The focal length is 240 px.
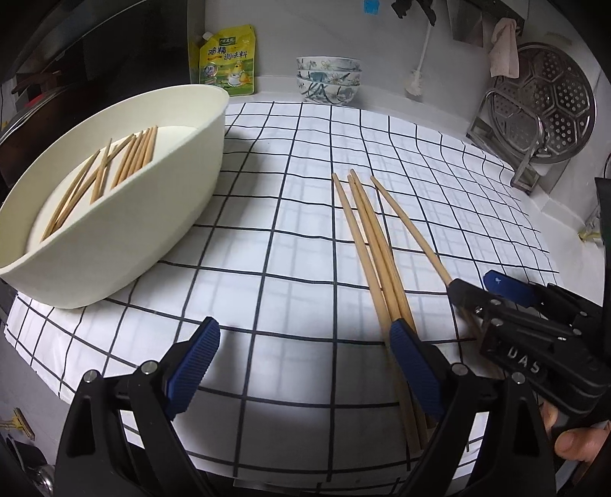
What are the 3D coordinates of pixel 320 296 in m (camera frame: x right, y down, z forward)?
(0.009, 0.025, 0.148)

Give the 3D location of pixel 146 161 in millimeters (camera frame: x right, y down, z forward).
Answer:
(-159, -95, 180)

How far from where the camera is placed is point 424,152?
305 millimetres

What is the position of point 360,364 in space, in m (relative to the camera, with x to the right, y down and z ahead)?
(0.032, 0.063, 0.123)

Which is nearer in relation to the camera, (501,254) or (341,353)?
(341,353)

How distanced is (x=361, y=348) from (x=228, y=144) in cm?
26.5

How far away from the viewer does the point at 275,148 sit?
0.254m

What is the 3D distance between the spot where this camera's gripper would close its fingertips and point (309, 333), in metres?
0.011

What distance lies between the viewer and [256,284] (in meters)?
0.148

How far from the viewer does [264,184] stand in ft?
0.691

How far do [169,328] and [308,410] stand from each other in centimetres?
9.4

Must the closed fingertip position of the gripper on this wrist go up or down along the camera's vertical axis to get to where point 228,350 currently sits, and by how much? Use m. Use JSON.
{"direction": "down", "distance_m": 0.018}

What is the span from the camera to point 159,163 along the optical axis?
93mm

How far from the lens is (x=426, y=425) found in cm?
9.8

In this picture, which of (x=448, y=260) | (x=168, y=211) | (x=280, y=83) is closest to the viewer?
(x=168, y=211)

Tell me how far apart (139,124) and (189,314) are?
0.291 metres

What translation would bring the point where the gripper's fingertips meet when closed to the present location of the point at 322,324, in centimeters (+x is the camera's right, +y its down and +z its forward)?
(1.1, 0.6, 0.6)

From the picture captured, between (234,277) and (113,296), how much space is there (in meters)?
0.099

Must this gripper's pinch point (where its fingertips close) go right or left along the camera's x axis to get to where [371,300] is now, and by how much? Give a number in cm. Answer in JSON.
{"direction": "right", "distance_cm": 4.4}

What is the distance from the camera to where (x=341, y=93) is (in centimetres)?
32.5

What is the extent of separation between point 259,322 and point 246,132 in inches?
10.18

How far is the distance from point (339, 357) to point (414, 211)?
162 mm

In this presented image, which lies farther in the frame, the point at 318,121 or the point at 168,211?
the point at 318,121

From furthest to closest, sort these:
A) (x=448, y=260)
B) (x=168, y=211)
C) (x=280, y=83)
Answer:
(x=280, y=83)
(x=448, y=260)
(x=168, y=211)

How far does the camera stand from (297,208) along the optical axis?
19.5 cm

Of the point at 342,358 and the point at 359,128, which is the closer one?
the point at 342,358

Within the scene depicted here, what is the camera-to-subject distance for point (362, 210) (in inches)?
7.78
